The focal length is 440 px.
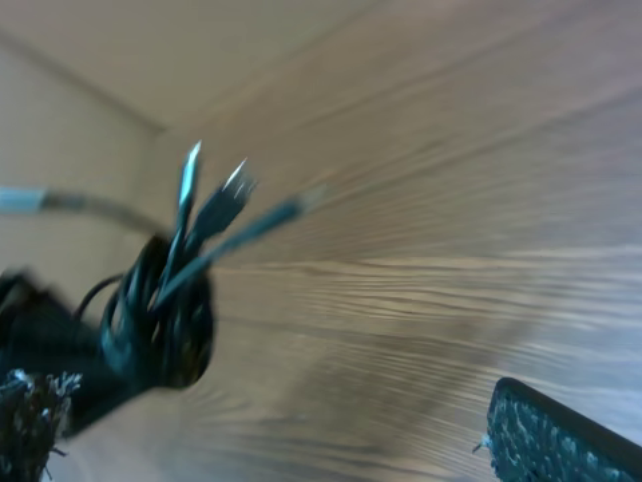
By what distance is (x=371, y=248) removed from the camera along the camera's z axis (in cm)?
44.3

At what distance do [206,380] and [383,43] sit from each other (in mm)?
487

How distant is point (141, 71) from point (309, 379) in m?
0.740

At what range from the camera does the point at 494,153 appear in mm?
386

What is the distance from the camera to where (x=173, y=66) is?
0.821 m

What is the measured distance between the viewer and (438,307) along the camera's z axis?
1.213 feet

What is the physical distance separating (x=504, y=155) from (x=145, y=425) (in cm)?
59.7

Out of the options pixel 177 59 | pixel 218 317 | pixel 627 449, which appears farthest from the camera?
pixel 177 59

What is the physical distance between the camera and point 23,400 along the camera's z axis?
0.075m

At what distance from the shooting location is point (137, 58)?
2.695 feet

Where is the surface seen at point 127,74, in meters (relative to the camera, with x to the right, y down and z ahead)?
(-0.407, -0.351, 0.877)

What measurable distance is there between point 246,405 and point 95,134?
32.35 inches

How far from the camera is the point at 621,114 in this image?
1.073ft

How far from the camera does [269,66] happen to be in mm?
758

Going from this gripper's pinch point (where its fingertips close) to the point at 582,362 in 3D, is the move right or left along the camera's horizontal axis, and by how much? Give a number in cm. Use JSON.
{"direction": "right", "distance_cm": 17.2}

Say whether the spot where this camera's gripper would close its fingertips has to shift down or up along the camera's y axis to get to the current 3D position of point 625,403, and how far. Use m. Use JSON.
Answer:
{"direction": "down", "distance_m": 0.059}

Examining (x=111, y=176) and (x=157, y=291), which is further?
(x=111, y=176)

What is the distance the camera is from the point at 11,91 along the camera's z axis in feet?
2.910

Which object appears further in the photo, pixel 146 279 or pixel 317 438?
pixel 317 438

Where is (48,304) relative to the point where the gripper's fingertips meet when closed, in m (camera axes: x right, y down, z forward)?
(-0.135, -0.001, 0.123)

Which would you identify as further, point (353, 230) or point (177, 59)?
point (177, 59)

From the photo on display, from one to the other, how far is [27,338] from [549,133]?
384 millimetres

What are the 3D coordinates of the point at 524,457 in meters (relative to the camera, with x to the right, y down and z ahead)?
(0.039, 0.041, 0.087)

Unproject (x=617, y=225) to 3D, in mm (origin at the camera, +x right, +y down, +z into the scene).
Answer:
(193, -10, 303)

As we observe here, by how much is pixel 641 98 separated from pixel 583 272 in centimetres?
13.0

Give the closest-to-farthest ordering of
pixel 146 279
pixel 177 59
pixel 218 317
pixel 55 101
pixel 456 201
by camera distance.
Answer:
pixel 146 279 < pixel 456 201 < pixel 218 317 < pixel 177 59 < pixel 55 101

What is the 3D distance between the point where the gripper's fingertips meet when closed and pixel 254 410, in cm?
41.3
